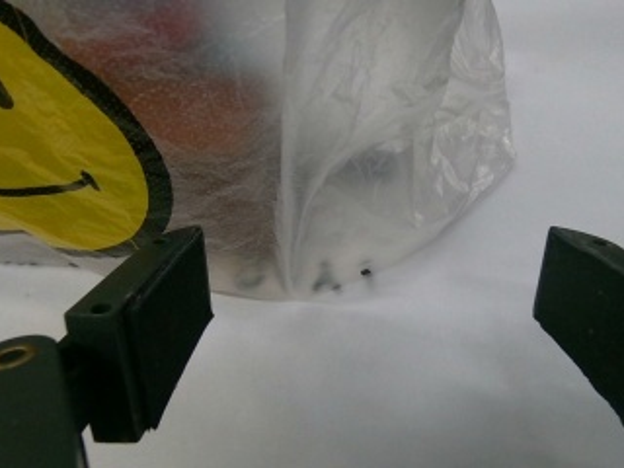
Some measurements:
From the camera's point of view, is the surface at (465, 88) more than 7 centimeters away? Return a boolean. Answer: True
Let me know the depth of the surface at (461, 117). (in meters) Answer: 0.17 meters.
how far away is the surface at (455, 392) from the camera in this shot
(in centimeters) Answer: It's 12 centimeters away.
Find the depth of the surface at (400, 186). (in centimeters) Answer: I'd say 13 centimeters.
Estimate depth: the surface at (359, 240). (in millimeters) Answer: 136 millimeters, roughly.
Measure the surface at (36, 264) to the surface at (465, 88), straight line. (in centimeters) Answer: 20 centimeters
